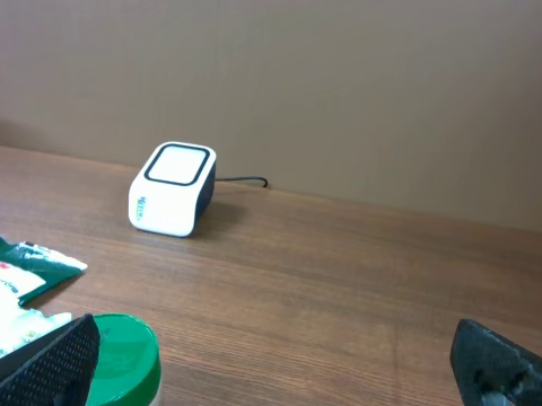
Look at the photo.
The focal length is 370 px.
Q: So how far away from us is the point at (338, 103) in this picture?
A: approximately 565 millimeters
Q: Which one is closer to the lens, the point at (416, 294) or the point at (59, 130), in this image?
A: the point at (416, 294)
Q: depth from camera for the point at (287, 302)
A: approximately 382 millimeters
Q: Need to know how much deeper the point at (61, 73) is than the point at (11, 239).
A: approximately 195 millimeters
Q: The point at (176, 175) — depth?
A: approximately 482 millimeters
